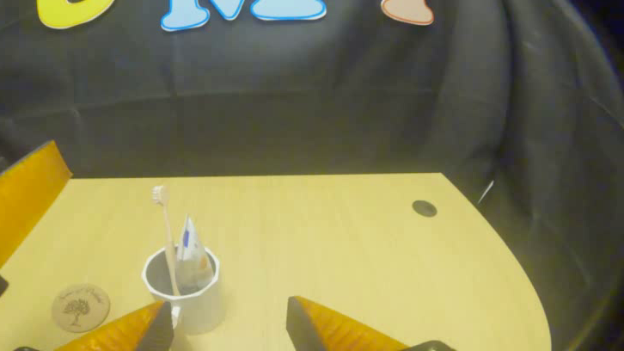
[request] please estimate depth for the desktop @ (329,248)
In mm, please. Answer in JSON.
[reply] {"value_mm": 393}
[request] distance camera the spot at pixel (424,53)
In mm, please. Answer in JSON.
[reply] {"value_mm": 546}
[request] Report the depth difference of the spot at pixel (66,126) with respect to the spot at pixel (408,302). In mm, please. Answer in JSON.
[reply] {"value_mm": 219}
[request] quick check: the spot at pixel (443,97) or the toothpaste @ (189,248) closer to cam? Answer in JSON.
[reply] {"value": "toothpaste @ (189,248)"}
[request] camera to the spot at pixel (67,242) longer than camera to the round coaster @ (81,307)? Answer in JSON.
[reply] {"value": true}
